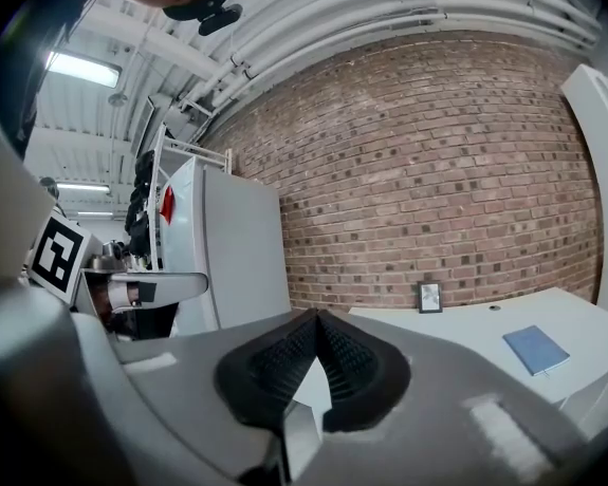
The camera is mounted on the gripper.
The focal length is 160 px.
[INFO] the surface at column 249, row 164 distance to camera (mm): 1186
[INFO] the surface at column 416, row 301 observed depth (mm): 666
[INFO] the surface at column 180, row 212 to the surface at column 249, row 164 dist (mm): 825
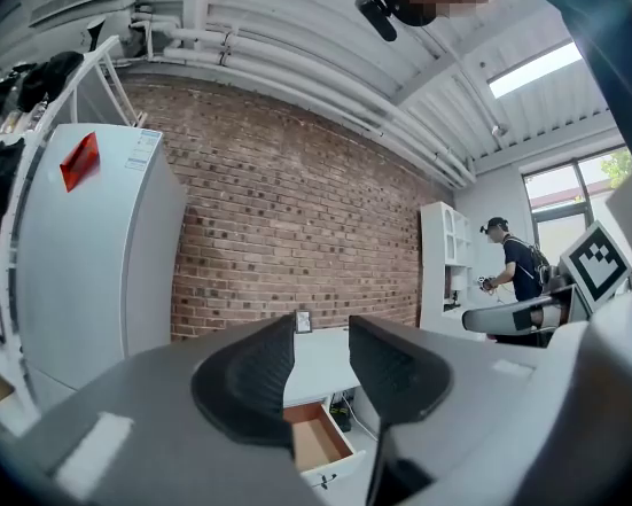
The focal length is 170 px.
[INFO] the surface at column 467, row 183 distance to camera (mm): 1938
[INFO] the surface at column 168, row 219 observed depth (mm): 597
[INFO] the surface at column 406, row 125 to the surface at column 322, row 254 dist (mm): 1509
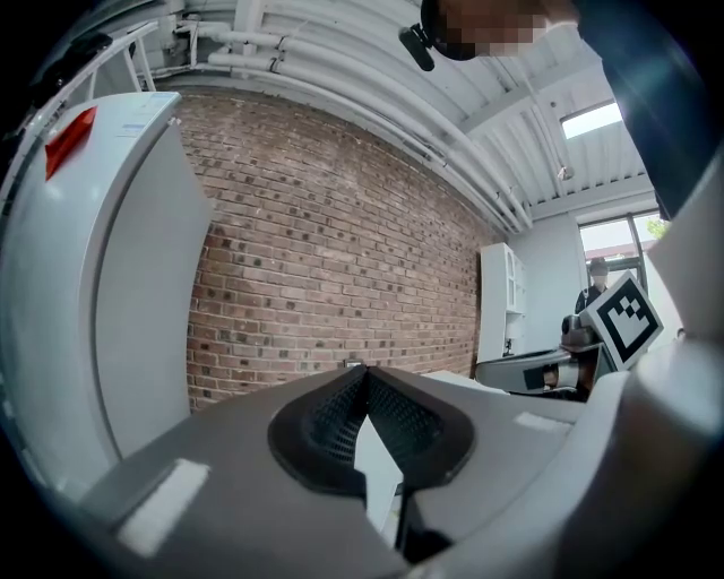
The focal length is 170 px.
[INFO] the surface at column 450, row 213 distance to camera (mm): 1424
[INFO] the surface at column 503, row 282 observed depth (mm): 1293
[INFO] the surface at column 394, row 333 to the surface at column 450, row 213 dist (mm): 1222
